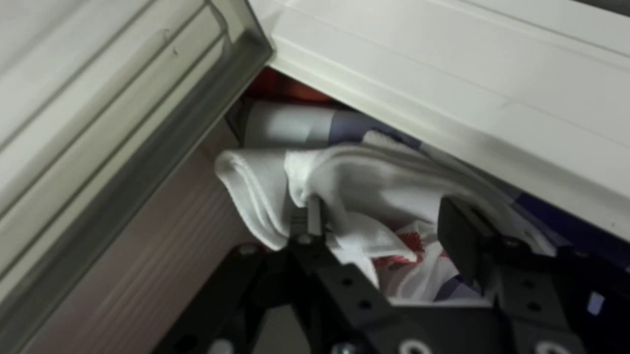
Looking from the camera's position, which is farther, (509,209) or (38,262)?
(509,209)

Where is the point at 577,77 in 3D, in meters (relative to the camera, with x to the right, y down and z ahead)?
(0.079, -0.031, 0.109)

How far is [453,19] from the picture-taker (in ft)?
0.408

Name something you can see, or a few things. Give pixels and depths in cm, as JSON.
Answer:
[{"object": "towel", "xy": [388, 177], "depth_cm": 15.6}]

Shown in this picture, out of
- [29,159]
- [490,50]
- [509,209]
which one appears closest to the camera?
[29,159]

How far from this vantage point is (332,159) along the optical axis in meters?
0.159

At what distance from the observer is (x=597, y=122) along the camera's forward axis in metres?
0.103

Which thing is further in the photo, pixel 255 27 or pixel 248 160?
pixel 248 160

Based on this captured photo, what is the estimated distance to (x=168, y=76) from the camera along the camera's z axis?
115mm

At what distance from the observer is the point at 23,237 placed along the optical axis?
0.327 feet

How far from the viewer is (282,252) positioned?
0.410 ft

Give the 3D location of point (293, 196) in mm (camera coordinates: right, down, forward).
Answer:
(-11, 9, 171)

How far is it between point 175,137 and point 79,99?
33 mm

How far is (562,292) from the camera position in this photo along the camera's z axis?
11.6cm

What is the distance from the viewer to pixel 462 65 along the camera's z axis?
0.118 meters

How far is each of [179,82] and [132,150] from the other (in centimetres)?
2.7

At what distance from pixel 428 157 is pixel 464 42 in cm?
4.8

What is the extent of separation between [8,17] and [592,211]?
0.155m
